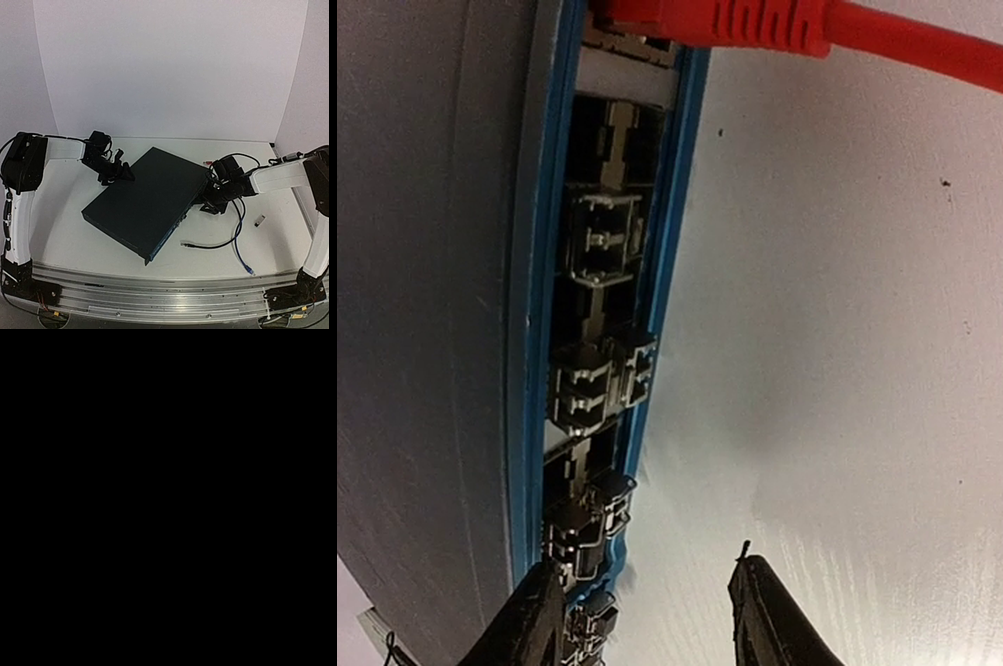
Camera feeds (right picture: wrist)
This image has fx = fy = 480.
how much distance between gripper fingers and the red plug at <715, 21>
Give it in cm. 10.2 cm
